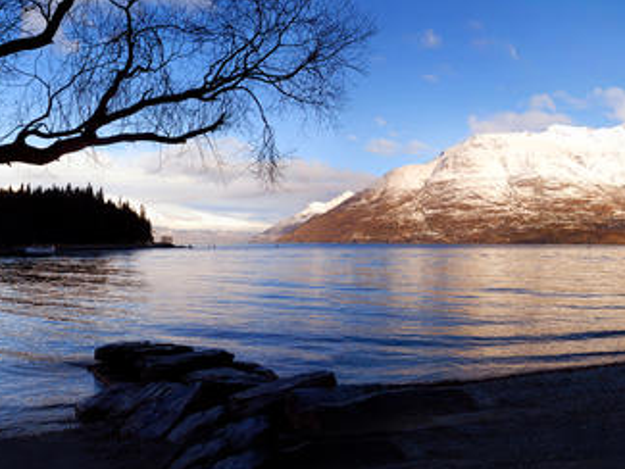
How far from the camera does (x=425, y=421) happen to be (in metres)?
10.3

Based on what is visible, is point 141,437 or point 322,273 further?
point 322,273

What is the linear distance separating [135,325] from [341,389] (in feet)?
56.4

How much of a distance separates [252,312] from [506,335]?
36.0ft

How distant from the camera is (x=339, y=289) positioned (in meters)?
48.0

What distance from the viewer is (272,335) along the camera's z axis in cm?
2471

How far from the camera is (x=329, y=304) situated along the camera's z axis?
36688 millimetres

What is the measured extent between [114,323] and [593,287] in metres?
34.3

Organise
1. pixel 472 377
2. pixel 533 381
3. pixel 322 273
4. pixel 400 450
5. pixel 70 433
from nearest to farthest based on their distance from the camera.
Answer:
1. pixel 400 450
2. pixel 70 433
3. pixel 533 381
4. pixel 472 377
5. pixel 322 273

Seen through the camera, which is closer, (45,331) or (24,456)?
(24,456)

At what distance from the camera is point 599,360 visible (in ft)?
64.1

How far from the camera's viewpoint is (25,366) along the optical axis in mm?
17440

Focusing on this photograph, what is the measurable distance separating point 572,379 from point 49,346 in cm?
1333

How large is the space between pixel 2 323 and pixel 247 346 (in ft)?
32.2

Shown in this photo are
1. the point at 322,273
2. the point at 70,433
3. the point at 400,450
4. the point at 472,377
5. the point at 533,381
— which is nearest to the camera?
the point at 400,450

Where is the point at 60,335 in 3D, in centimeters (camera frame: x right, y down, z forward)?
(-789, 322, 2327)

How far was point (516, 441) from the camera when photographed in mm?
9338

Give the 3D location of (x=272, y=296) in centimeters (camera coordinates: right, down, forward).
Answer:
(-227, 330, 4117)

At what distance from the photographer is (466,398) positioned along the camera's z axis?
11.8 metres

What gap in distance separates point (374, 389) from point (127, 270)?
64.4 m

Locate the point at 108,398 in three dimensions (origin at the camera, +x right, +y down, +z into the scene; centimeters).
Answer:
(-322, 263, 1189)

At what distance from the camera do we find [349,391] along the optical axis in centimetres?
1094

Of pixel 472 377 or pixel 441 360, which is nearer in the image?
pixel 472 377
